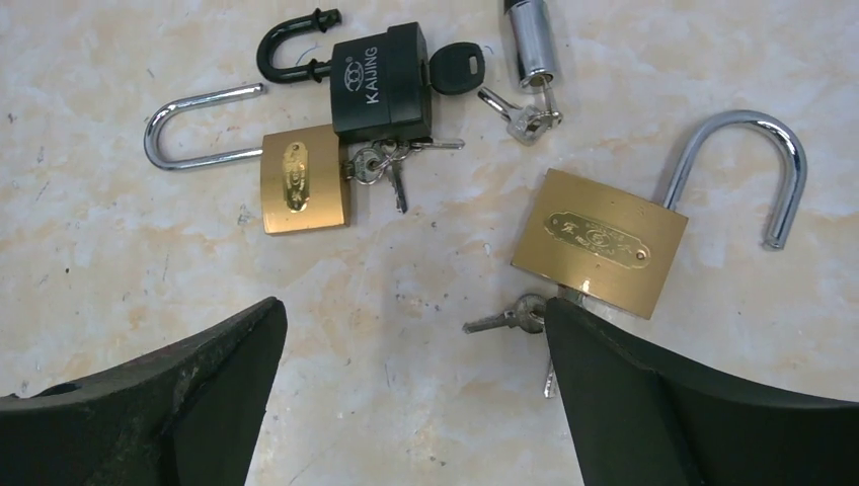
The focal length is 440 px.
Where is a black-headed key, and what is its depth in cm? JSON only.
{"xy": [456, 70], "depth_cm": 21.7}
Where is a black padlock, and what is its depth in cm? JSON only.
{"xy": [381, 81], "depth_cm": 21.6}
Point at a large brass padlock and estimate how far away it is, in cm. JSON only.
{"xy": [598, 242], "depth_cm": 19.9}
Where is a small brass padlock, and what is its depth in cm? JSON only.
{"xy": [302, 180], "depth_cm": 22.7}
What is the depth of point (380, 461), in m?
0.22
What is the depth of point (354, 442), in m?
0.22
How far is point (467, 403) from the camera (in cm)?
21.5
